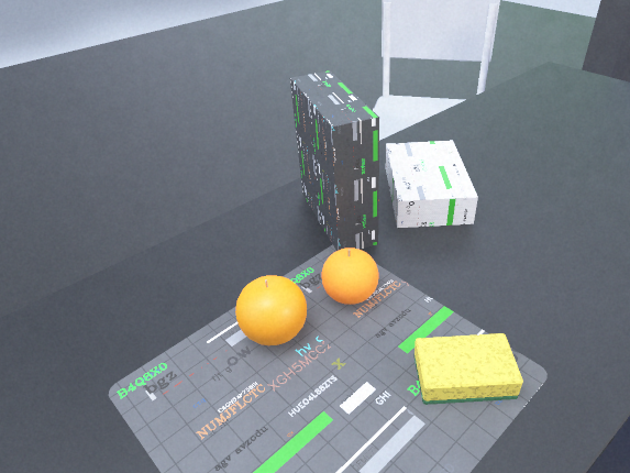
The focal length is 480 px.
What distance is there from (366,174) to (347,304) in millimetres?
169

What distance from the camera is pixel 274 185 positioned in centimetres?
240.4

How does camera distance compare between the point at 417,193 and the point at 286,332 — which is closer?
the point at 286,332

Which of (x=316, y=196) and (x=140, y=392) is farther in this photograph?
(x=316, y=196)

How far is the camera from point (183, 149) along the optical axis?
2772 millimetres

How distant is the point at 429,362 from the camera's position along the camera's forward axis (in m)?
0.499

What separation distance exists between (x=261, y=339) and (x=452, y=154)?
18.09 inches

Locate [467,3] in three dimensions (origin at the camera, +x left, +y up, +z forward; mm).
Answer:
(-548, 831, 1719)

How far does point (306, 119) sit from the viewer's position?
673 mm

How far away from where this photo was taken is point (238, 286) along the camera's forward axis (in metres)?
0.660

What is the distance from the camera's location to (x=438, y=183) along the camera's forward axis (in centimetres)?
73.0

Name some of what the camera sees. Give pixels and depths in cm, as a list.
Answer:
- box (338, 158): 59.8 cm
- sponge (466, 369): 48.8 cm

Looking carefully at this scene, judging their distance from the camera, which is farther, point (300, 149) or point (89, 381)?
point (300, 149)

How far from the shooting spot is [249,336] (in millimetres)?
546

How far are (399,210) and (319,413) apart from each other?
0.331 metres

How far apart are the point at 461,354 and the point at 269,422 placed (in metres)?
0.213

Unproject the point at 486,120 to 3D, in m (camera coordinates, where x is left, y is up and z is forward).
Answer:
(-0.359, 0.242, 0.994)

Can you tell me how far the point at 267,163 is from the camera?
257.9 cm
